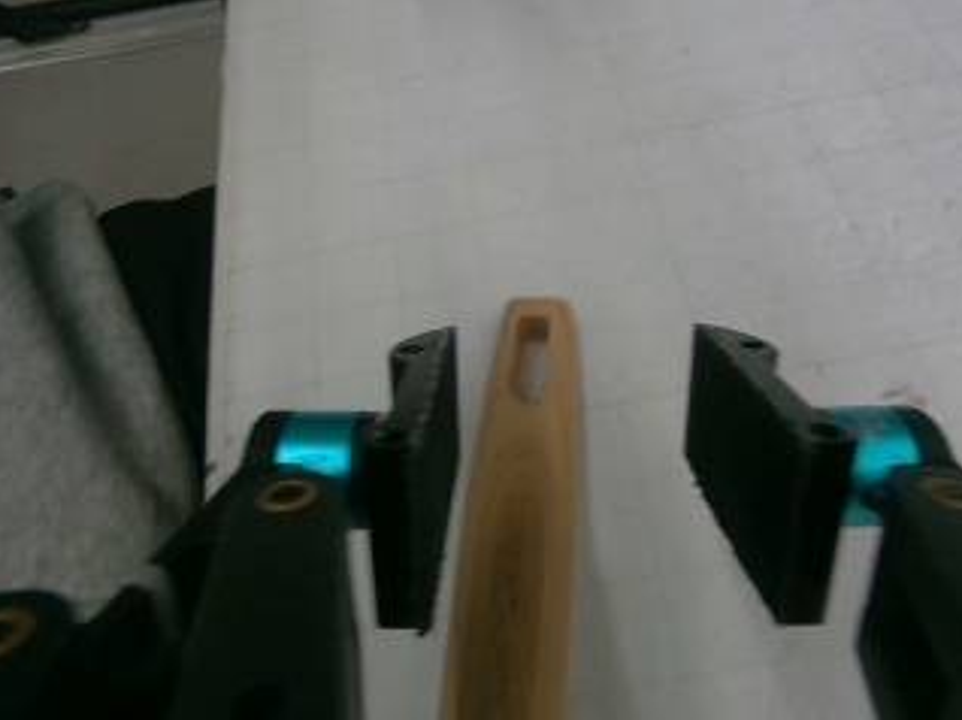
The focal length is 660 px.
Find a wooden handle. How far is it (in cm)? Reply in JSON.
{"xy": [509, 618], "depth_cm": 12.3}
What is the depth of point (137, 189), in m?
0.980
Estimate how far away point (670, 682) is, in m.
0.129
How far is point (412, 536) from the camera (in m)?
0.074
